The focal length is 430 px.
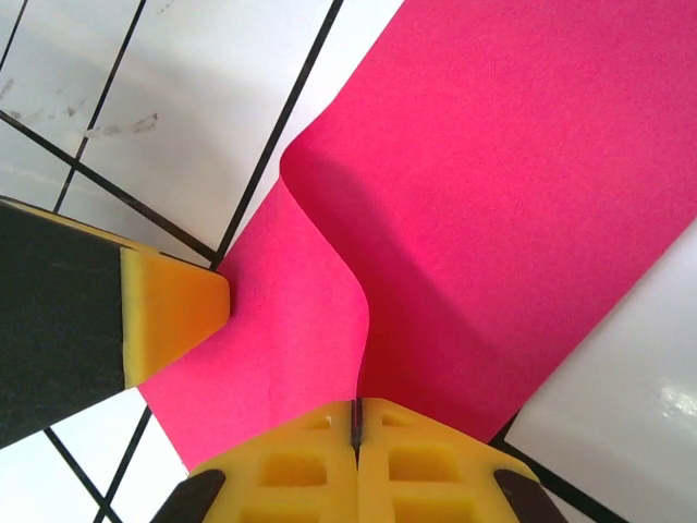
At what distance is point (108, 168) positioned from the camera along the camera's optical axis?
17.9 centimetres

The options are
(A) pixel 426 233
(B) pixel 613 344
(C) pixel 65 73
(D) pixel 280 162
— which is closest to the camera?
(B) pixel 613 344

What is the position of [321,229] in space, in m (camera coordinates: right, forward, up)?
(-0.008, 0.126, 0.011)

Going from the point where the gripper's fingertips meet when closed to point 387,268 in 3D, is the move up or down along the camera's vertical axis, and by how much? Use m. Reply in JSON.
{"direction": "up", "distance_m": 0.034}

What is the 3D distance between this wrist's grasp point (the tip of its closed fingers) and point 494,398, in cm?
3.3

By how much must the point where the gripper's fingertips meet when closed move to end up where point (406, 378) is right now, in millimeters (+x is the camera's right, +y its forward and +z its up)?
(13, 16, 6)

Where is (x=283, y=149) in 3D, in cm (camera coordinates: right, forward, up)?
(-2.1, 13.9, 3.8)

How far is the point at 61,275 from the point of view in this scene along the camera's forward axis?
3.81 inches

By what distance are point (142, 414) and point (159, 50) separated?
5.61 inches

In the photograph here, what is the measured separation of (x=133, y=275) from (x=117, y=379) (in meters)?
0.026

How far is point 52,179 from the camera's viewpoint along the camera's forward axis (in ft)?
0.647

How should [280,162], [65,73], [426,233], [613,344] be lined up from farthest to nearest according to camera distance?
[65,73], [280,162], [426,233], [613,344]

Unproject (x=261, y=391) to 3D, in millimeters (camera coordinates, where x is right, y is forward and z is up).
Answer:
(-26, 128, -38)

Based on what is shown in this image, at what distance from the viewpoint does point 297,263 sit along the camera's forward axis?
0.423 ft

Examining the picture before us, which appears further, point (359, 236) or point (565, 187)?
point (359, 236)

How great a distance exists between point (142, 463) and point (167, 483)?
0.045ft

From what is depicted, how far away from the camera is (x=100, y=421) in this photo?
16.2cm

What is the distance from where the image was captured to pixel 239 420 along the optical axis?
0.132 meters

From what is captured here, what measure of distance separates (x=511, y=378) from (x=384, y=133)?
2.88 inches

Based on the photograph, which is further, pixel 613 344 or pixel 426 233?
pixel 426 233

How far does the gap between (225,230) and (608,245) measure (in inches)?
4.39

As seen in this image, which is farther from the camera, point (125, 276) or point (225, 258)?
point (225, 258)

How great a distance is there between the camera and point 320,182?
0.129 metres

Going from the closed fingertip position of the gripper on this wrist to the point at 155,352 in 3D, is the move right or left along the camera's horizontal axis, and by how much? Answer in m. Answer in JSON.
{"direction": "left", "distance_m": 0.051}

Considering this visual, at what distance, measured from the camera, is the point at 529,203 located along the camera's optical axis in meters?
0.103

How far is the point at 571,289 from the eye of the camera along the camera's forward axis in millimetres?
97

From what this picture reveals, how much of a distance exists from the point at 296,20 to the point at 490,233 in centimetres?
9.8
